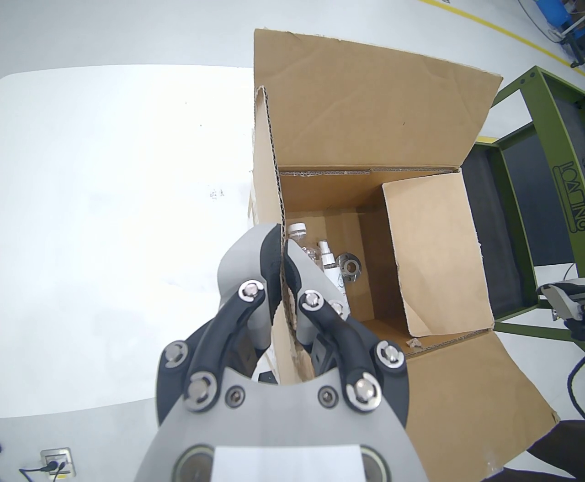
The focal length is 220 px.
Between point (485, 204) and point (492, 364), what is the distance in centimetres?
85.4

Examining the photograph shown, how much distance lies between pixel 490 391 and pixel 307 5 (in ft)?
6.95

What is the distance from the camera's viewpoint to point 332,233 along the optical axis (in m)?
0.40

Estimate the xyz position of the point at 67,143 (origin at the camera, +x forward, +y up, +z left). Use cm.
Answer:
(34.2, 17.0, 36.7)

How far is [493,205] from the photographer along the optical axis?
2.678 feet

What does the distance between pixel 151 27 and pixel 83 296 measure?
151.8 centimetres

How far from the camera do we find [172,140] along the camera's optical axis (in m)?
0.39

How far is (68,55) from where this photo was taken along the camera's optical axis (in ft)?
3.10

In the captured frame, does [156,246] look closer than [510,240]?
Yes

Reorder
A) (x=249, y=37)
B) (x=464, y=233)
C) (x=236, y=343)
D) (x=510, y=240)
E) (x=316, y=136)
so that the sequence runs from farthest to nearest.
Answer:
(x=249, y=37) > (x=510, y=240) > (x=464, y=233) > (x=316, y=136) > (x=236, y=343)

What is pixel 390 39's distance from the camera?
1.51 metres

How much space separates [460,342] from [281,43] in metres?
0.34

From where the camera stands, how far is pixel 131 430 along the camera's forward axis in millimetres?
322

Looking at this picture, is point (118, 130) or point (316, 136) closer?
point (316, 136)

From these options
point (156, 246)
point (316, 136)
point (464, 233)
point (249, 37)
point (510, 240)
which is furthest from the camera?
point (249, 37)

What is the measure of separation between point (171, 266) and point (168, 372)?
12.75 inches

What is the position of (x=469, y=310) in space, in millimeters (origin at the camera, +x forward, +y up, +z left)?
(273, -88, -241)

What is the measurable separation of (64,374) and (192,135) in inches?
17.12

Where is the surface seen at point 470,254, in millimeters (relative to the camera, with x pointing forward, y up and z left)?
(283, -15, -250)

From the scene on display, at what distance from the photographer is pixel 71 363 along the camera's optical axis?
297mm

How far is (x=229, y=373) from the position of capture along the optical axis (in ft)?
0.21

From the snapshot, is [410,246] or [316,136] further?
[410,246]

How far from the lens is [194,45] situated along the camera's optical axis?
3.664 feet
